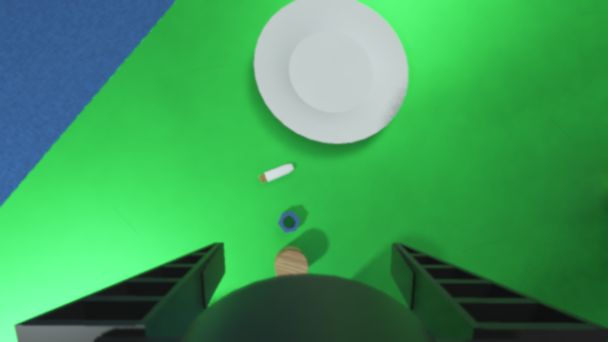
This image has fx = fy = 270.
How far is the nut at (295,221) from where the picture was taken? Report lengths in metres. No need to be exact. 0.27
am i right that pixel (124,261) is further from camera than the plate at (331,69)
Yes or no? No
Give me the range from the camera to the plug at (275,173). Report lengths in metres. No need to be exact. 0.28
Check whether the cylinder at (290,261) lies at a greater depth than pixel (389,174). Yes or no? No
Distance from pixel (382,115) to the nut at (295,221)? Report lengths in metres. No need to be exact. 0.15
Is pixel (58,144) more remote from the camera than pixel (52,41)? Yes or no? No
